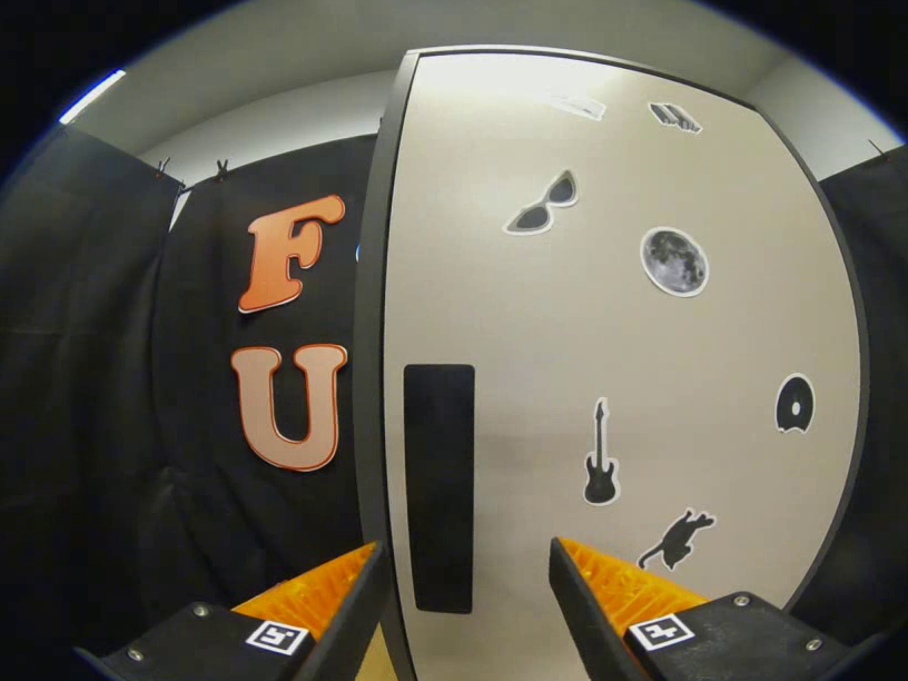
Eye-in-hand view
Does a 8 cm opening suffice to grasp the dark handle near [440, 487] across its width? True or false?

True.

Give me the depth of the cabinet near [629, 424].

Approximately 19.3 cm.

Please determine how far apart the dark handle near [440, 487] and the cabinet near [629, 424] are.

Approximately 11.5 cm.

